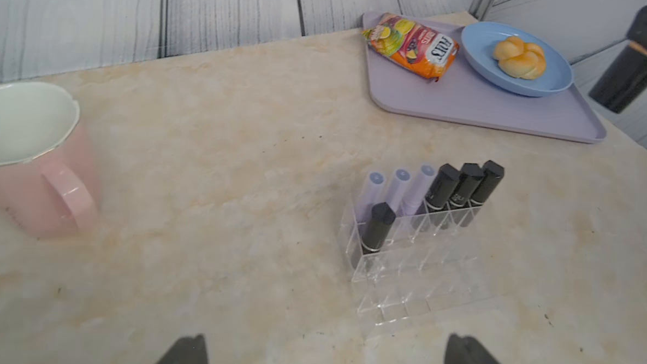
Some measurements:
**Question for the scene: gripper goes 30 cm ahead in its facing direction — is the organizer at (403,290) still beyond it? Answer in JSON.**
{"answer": false}

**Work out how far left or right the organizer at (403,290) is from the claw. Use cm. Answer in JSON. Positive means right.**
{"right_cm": 8.3}

